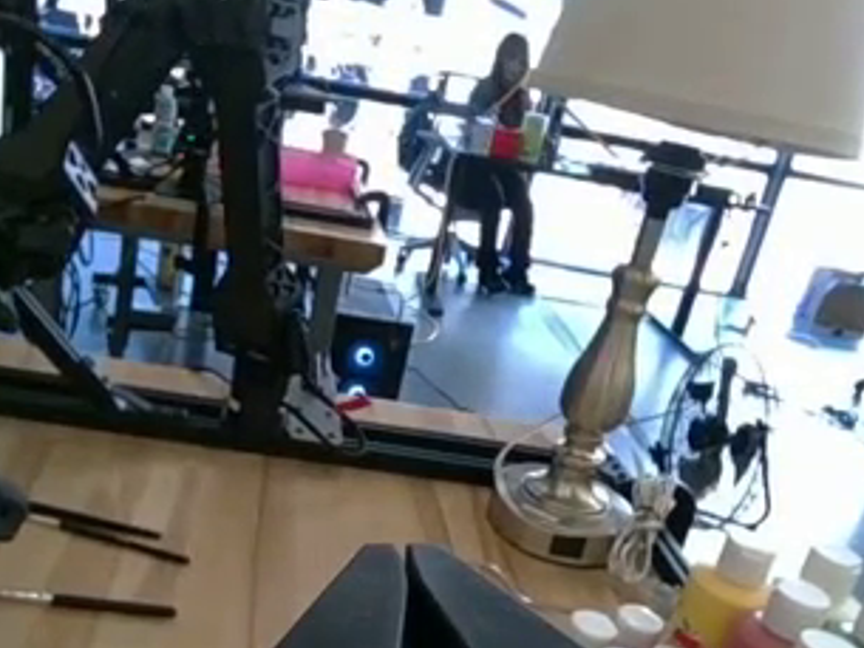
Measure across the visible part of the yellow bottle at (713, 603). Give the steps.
Actual size ≈ 7.2 cm
Opposite edges: (677, 644), (764, 548)
Size in pixels = √((764 − 677)² + (644 − 548)²) = 130 px
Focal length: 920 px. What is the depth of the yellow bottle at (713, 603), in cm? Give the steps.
Distance from the camera = focal length × actual size ÷ size in pixels = 920 × 7.2 ÷ 130 = 51.0 cm
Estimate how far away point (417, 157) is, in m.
4.24
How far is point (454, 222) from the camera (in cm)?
442.8
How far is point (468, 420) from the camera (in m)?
1.02
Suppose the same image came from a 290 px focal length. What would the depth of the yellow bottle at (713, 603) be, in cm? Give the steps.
Distance from the camera = focal length × actual size ÷ size in pixels = 290 × 7.2 ÷ 130 = 16.1 cm
